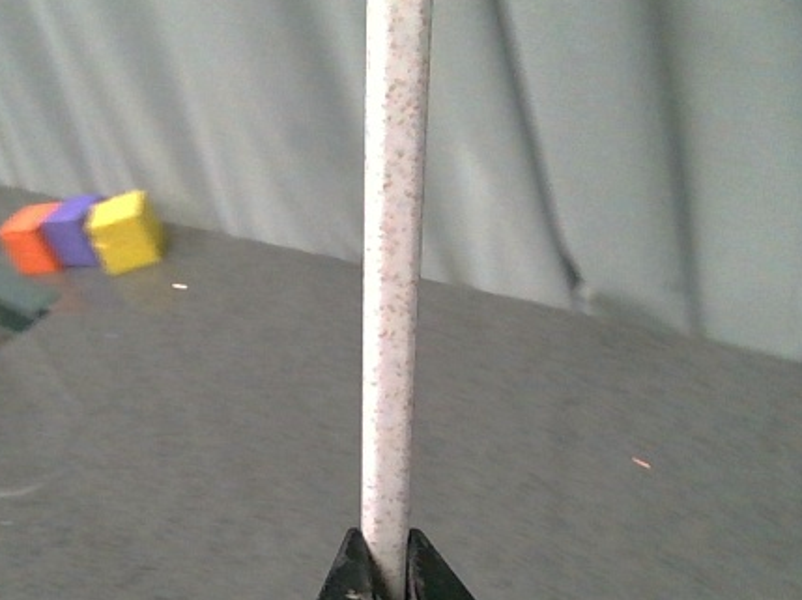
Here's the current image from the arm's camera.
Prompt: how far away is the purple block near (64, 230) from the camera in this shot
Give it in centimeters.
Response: Approx. 79.3 cm.

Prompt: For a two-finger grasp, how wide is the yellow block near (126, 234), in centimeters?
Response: Approx. 7.3 cm.

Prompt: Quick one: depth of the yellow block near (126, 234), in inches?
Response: Approx. 30.4 in.

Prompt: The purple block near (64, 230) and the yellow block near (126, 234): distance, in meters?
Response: Approx. 0.075 m.

